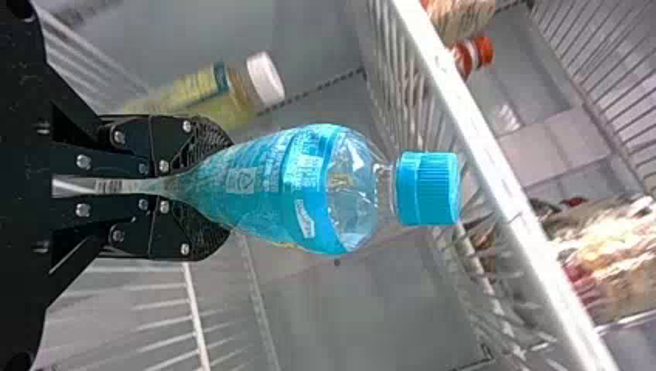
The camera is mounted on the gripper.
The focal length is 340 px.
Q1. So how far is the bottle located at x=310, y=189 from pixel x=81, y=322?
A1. Around 22.3 cm.

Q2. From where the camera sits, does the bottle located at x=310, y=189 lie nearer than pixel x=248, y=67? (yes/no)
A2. Yes.

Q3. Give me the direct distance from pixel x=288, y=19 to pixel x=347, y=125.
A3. Around 20.3 cm.

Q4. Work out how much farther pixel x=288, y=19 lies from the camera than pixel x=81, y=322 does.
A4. Around 18.2 cm.

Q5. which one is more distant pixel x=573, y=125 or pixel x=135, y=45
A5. Pixel x=573, y=125.

